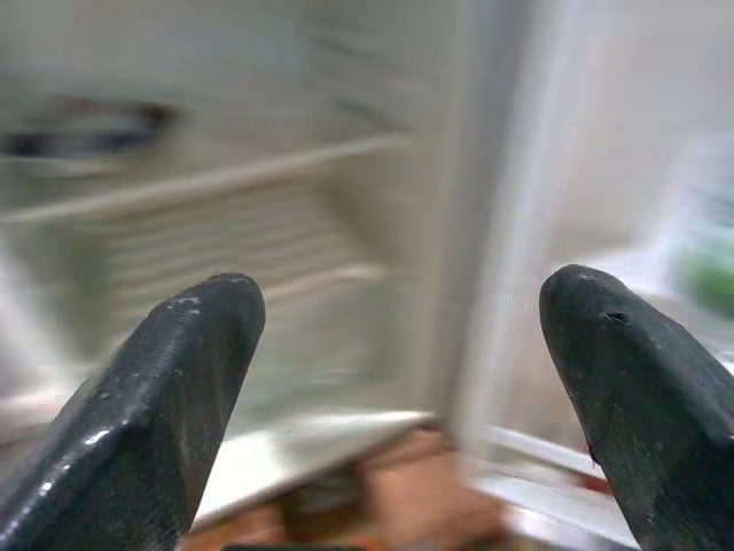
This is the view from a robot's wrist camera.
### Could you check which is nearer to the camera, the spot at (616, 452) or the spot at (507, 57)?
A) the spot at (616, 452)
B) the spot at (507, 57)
A

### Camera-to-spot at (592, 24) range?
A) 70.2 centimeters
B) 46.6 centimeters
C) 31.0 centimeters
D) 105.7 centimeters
C

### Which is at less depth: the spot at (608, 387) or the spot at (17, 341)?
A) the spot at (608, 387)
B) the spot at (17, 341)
A

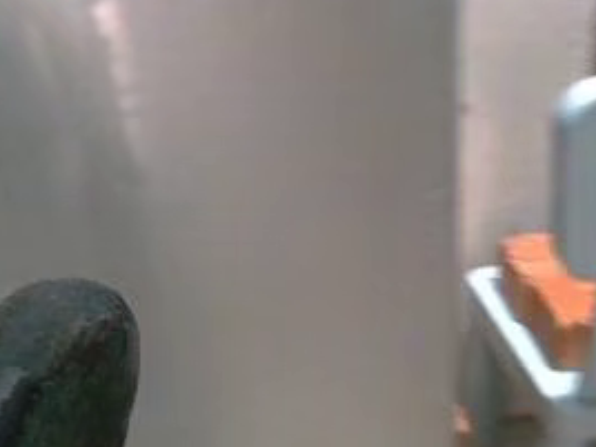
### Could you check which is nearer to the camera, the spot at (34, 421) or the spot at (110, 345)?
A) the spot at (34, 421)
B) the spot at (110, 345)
A

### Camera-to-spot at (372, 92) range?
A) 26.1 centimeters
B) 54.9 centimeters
B

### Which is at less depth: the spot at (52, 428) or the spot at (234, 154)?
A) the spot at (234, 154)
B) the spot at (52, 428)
B

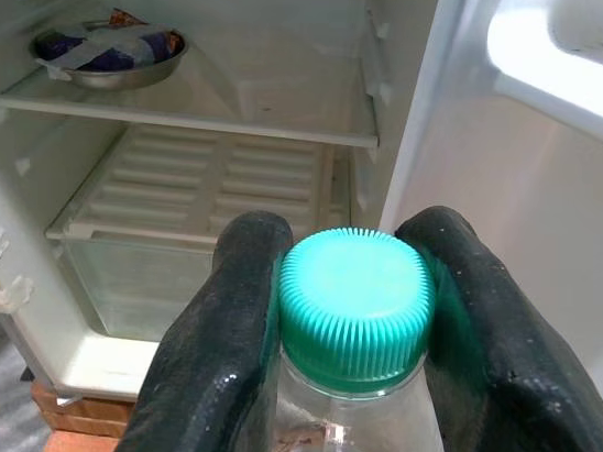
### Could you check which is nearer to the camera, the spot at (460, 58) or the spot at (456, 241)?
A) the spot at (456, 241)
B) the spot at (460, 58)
A

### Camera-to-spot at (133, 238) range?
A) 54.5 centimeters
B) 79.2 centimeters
A

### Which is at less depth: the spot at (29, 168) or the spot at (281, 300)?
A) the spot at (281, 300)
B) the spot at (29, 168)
A

